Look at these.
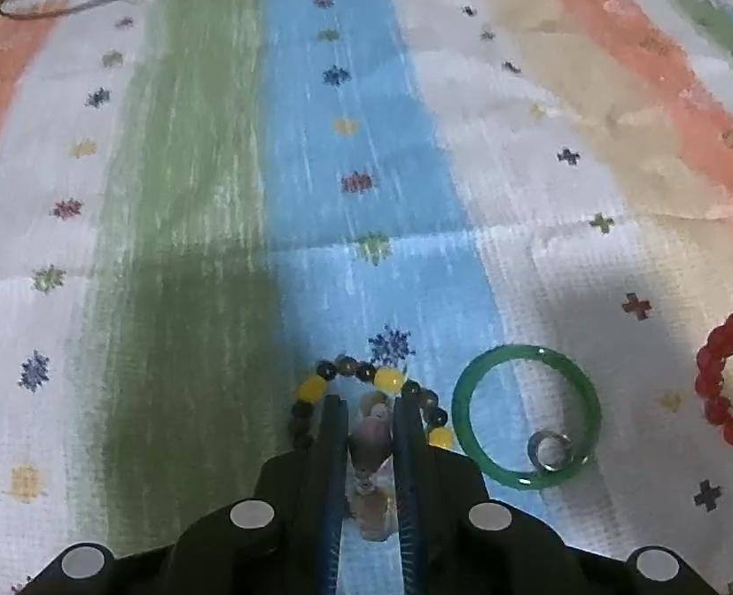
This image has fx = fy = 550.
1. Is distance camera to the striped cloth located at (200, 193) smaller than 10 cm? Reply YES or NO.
NO
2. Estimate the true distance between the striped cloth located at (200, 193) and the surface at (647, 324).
Around 27.7 cm
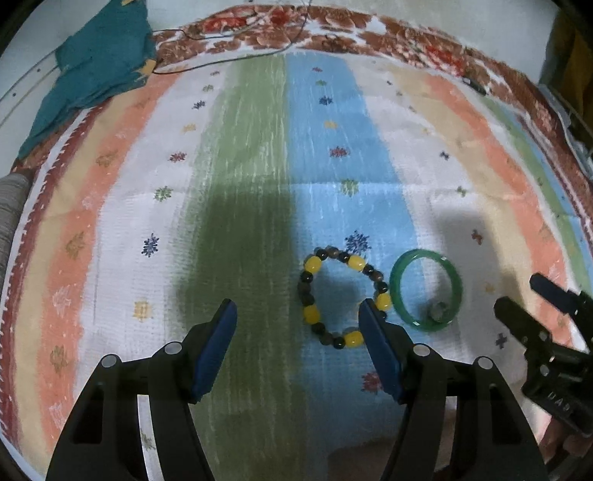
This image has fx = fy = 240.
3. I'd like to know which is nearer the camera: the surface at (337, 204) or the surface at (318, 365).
The surface at (318, 365)
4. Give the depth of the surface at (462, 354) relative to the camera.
Around 15.3 cm
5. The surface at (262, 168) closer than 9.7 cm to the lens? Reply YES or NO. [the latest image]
NO
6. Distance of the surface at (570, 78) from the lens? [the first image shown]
Around 41.1 cm
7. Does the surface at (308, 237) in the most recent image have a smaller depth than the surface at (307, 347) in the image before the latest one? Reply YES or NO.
YES
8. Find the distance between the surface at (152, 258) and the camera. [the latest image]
Around 18.3 cm
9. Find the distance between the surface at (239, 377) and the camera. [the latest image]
Around 14.5 cm
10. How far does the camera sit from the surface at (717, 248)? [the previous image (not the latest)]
Around 31.2 cm
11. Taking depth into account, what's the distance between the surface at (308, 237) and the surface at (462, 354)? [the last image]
Around 17.9 cm
